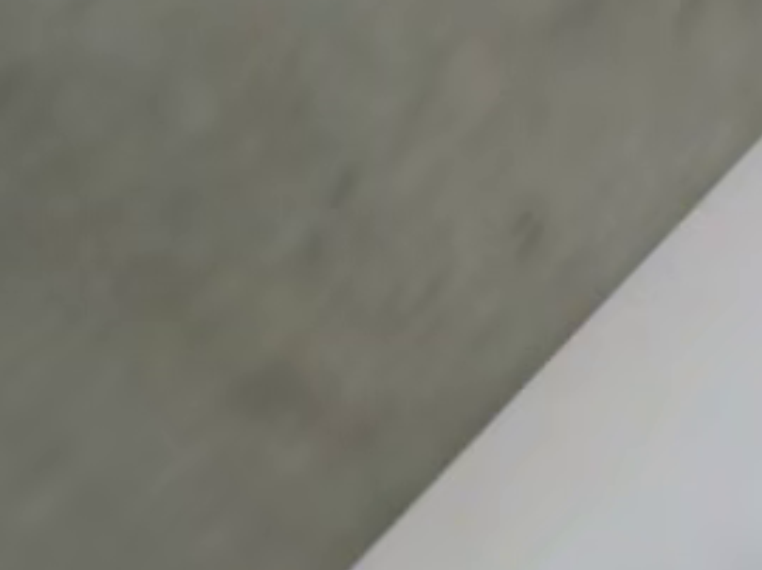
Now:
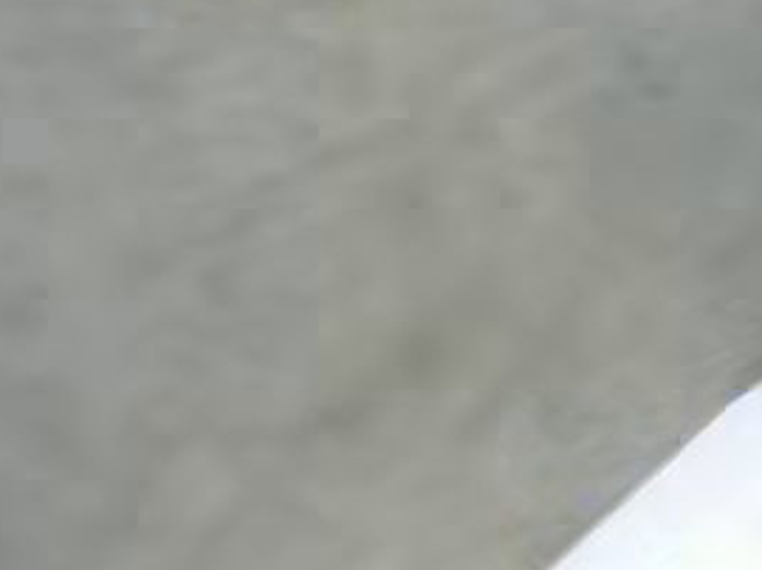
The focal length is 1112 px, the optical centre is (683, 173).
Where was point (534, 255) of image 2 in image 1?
out of view
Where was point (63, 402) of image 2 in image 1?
[355, 23]
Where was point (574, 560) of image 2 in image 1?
out of view
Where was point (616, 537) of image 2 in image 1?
out of view
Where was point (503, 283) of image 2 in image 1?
out of view
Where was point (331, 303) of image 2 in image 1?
out of view
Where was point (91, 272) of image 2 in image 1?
out of view
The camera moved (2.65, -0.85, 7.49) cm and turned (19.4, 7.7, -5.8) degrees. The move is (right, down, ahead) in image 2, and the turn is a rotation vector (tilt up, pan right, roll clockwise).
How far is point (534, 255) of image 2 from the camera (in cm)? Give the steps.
Match in image 1: out of view, so can't triangulate
Estimated depth ~ 78.4 cm
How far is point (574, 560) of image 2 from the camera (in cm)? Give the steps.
Match in image 1: out of view, so can't triangulate
Estimated depth ~ 70.7 cm
